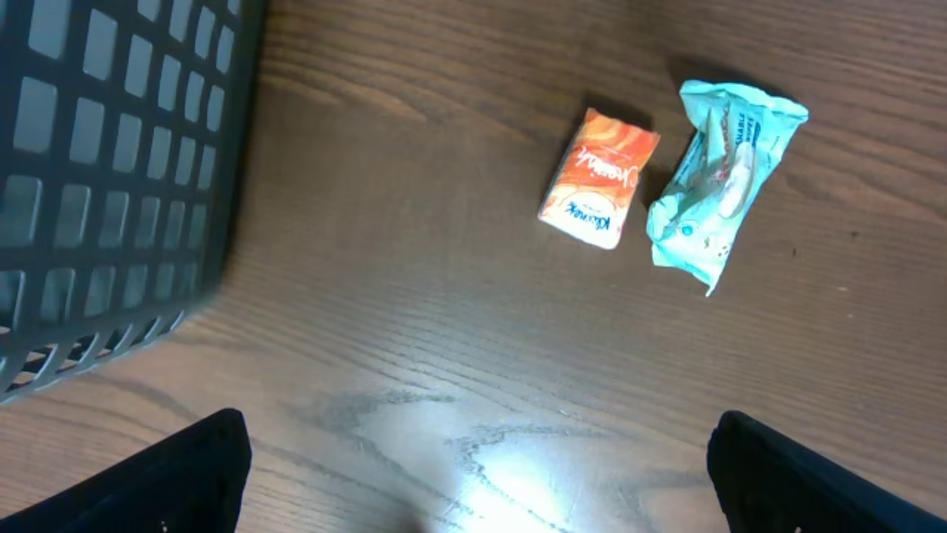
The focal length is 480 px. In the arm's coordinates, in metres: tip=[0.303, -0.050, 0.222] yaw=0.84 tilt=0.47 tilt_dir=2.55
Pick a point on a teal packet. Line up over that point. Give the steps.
Teal packet: at (745, 120)
Where the gripper would land: (499, 319)
Error right in the image ≈ 0.140 m
Error up in the image ≈ 0.118 m
Image right, in the arm's axes = (cos(yaw), sin(yaw)) = (cos(0.84), sin(0.84)) = (0.667, 0.745)
Image up, in the arm's axes = (-sin(yaw), cos(yaw)) = (-0.745, 0.667)
Move = error right × image right + error up × image up = 0.140 × (0.667, 0.745) + 0.118 × (-0.745, 0.667) = (0.005, 0.183) m
Goal = tip + move = (0.303, -0.050) + (0.005, 0.183) = (0.308, 0.133) m
Distance to move = √(0.005² + 0.183²) = 0.183 m
Already lined up (within 0.02 m)? 0.183 ≥ 0.02, so no
